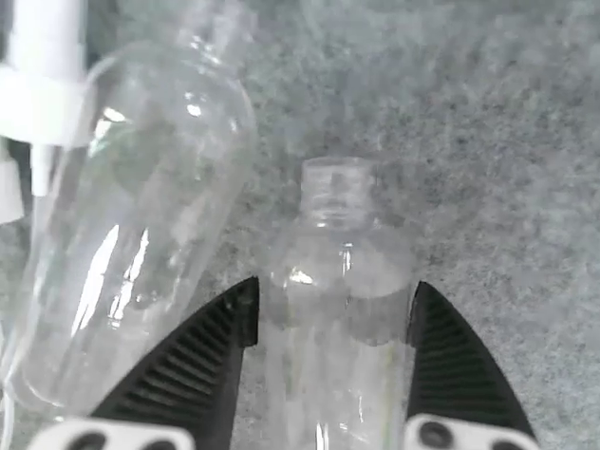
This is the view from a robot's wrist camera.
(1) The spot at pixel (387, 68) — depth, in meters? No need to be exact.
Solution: 0.13 m.
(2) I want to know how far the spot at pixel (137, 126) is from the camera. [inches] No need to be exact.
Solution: Roughly 5 in from the viewpoint.
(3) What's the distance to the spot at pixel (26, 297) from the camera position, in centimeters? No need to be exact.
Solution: That's 15 cm.
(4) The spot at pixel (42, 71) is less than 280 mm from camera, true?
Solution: yes
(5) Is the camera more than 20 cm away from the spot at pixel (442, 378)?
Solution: no
